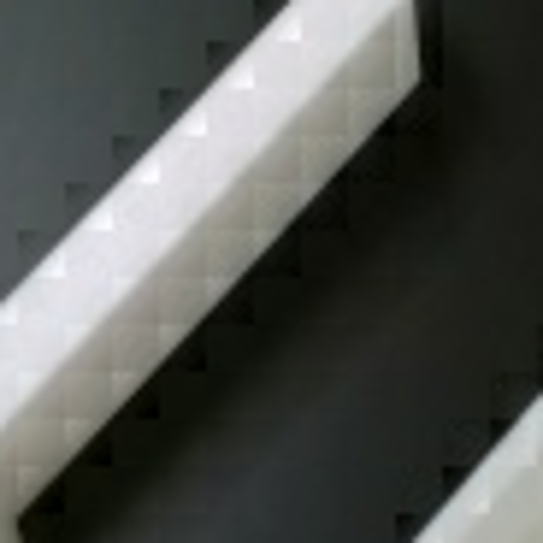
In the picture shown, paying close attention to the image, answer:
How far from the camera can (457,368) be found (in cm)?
28.2

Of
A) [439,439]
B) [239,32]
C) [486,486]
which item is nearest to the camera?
[486,486]

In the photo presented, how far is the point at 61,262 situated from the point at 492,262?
131mm

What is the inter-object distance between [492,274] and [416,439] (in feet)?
0.127

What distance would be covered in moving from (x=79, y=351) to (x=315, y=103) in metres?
0.081

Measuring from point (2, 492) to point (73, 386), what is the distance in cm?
2.8

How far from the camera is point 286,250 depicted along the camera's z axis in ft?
1.002

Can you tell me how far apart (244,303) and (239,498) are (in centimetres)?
3.7

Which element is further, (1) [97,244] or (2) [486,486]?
(1) [97,244]

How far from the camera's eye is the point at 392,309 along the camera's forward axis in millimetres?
292

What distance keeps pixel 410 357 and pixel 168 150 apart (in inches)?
3.21

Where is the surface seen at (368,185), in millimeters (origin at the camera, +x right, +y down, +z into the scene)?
(32, -16, 304)

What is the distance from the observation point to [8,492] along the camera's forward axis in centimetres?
29.6

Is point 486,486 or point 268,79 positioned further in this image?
point 268,79

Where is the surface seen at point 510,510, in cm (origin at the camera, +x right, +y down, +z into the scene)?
(4.1, 2.3, 15.7)

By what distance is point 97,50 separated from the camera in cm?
34.1

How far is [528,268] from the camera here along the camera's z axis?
28.4 cm

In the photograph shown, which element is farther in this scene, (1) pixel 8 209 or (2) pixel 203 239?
(1) pixel 8 209

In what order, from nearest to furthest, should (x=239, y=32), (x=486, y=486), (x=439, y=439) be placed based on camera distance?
(x=486, y=486) → (x=439, y=439) → (x=239, y=32)

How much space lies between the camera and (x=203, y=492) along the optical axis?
293 millimetres

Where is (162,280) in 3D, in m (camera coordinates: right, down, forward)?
(-0.032, 0.002, 0.288)

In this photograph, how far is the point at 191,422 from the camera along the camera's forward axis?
0.299m

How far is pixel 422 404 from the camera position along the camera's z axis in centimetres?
28.2
